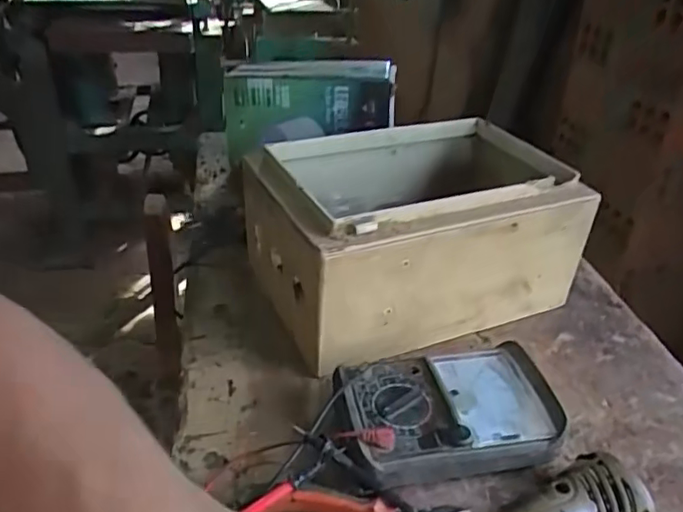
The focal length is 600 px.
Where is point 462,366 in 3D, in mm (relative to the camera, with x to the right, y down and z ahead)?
(103, 93, 511)

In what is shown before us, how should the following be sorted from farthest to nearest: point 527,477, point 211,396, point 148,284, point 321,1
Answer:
point 321,1, point 148,284, point 211,396, point 527,477

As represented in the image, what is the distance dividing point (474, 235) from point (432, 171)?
209mm

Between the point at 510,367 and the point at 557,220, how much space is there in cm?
15.9

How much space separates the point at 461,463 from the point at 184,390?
0.799 ft

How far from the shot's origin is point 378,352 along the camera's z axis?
1.832 ft

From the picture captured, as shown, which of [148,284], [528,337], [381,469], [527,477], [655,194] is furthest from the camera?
[148,284]

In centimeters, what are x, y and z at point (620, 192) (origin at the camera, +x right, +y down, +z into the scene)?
(61.5, -14.0, 133.1)

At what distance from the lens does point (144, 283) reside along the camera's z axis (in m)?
1.824

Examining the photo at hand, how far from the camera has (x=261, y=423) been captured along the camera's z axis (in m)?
0.498

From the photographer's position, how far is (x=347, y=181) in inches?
27.33

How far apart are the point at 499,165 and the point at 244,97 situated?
351mm

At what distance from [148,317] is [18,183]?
69.4cm

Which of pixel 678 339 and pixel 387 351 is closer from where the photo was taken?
pixel 387 351

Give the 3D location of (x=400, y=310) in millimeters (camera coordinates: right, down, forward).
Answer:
(53, 49, 544)

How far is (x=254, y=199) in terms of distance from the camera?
0.614 m

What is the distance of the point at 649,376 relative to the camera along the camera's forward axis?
1.894 ft

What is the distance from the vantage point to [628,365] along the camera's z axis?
0.590 m

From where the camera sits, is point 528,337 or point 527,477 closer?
point 527,477

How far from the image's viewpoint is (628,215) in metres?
1.315

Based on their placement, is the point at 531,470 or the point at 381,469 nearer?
the point at 381,469

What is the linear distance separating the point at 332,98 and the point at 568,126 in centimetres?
94.6

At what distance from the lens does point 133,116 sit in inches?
94.82
